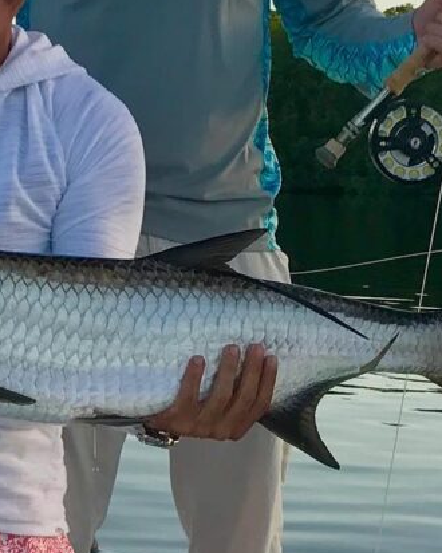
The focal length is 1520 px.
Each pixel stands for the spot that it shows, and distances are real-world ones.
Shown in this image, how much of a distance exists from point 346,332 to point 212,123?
3.41ft

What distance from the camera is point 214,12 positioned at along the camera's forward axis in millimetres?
4003

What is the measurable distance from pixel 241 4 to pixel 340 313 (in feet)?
3.97

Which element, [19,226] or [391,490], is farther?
[391,490]

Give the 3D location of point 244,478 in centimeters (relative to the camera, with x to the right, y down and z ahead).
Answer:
(6, 53, 404)

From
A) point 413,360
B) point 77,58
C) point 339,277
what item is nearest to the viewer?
point 413,360

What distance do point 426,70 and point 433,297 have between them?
24318 millimetres

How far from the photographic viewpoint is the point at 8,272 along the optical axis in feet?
9.16

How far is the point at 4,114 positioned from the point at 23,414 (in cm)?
65

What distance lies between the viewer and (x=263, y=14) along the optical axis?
4192mm

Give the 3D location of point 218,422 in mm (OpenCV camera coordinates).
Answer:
(-5, 287, 3031)

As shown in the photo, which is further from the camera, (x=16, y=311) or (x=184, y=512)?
(x=184, y=512)

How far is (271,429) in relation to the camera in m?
3.19

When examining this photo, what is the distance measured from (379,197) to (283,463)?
66.2 m

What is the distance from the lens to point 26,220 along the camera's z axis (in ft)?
10.0

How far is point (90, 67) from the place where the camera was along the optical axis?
401cm

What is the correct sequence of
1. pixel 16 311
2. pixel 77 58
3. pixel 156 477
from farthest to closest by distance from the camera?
pixel 156 477, pixel 77 58, pixel 16 311

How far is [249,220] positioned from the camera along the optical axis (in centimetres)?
413

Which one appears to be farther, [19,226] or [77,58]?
[77,58]

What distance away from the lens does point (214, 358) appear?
118 inches

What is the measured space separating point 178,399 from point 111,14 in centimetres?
138

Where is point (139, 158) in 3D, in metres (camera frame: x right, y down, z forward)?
(-0.17, -0.25, 3.22)

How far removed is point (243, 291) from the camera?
9.96ft
